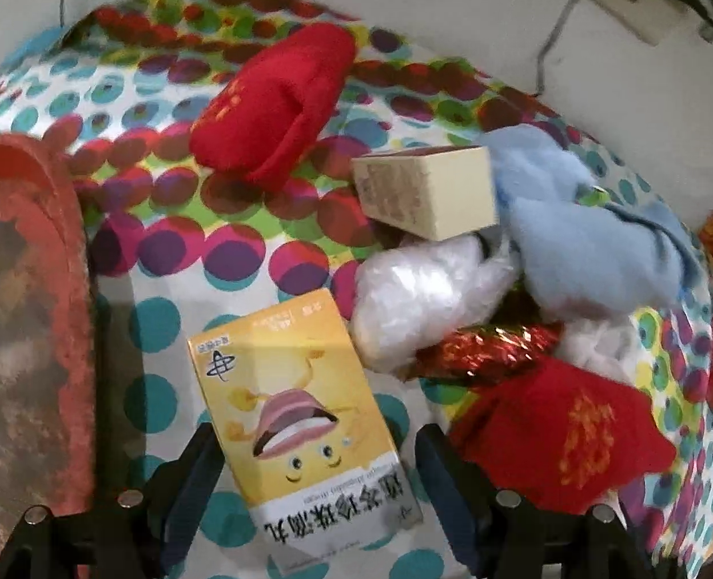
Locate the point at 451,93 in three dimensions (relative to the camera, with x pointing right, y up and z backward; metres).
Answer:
(0.067, 0.134, -0.206)

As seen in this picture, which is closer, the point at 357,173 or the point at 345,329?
the point at 345,329

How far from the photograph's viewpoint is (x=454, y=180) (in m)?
0.106

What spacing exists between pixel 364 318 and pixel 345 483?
5.3cm

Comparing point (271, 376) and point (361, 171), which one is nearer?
point (271, 376)

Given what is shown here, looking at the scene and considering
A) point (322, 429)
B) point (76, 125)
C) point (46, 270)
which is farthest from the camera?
point (76, 125)

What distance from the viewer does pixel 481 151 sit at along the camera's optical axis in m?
0.106

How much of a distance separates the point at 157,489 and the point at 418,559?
0.363 ft

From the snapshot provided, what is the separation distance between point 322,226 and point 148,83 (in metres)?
0.166

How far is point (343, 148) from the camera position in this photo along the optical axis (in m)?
0.176

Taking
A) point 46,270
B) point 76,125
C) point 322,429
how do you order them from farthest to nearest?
point 76,125 > point 46,270 > point 322,429

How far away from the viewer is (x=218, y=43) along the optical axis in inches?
7.89

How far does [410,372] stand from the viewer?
0.455 ft

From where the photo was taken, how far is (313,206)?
0.160m

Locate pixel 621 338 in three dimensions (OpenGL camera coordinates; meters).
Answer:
(0.125, -0.018, -0.129)

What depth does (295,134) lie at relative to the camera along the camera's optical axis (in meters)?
0.129

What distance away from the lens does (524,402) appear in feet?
0.333

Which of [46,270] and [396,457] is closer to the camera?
[396,457]

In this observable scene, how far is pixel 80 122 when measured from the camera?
159 millimetres

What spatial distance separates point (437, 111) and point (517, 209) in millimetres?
120

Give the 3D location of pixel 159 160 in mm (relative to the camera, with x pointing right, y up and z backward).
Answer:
(-102, 73, -158)

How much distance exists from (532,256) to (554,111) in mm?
196

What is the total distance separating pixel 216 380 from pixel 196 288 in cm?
5.4
